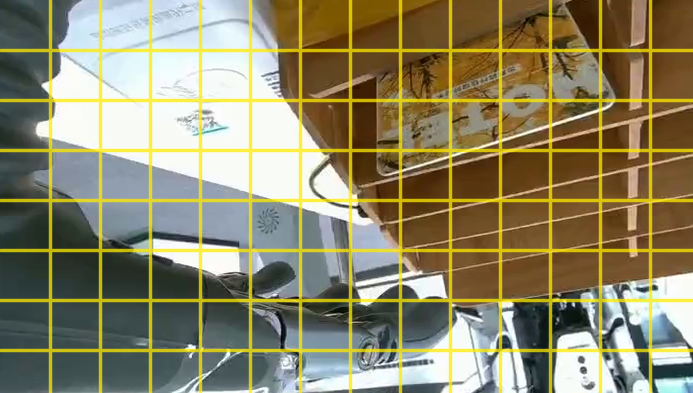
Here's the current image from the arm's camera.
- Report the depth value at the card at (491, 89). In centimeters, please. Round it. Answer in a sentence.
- The depth is 11 centimetres.
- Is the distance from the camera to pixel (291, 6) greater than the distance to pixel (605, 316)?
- no
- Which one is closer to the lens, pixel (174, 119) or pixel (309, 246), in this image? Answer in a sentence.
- Pixel (174, 119) is nearer the lens.
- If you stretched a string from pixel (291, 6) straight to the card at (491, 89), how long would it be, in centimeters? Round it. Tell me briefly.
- 8 centimetres
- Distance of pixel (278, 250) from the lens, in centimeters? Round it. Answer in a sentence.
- Pixel (278, 250) sits about 148 centimetres away.
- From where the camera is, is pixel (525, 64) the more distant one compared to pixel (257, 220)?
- no
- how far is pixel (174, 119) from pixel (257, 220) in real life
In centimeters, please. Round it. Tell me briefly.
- 135 centimetres
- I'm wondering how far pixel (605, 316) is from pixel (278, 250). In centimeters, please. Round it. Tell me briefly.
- ~160 centimetres
